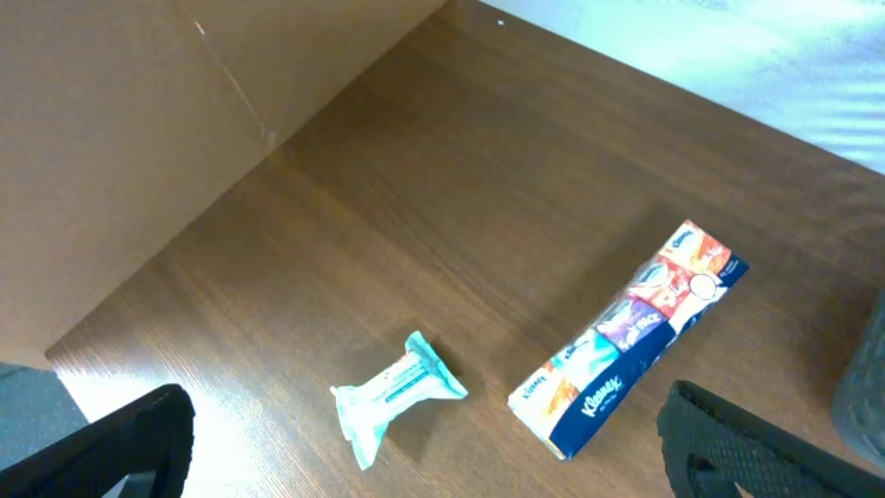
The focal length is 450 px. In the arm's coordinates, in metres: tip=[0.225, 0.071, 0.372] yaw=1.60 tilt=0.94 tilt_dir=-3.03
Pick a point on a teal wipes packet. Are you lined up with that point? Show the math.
Teal wipes packet: pixel (416, 379)
Going straight down, the gripper lands at: (481, 465)
Error right in the picture: about -0.061 m
Error up in the picture: about 0.074 m
Picture right, in the arm's axes = (cos(yaw), sin(yaw)) = (cos(1.60), sin(1.60)) = (-0.029, 1.000)
Picture up, in the arm's axes = (-sin(yaw), cos(yaw)) = (-1.000, -0.029)
Move = error right * picture right + error up * picture up = -0.061 * (-0.029, 1.000) + 0.074 * (-1.000, -0.029) = (-0.072, -0.063) m
New position = tip + move = (0.225, 0.071) + (-0.072, -0.063) = (0.153, 0.008) m
Length of the move = sqrt((-0.072)^2 + (-0.063)^2) = 0.096 m
Lined up (within 0.02 m)? 0.096 >= 0.02, so no
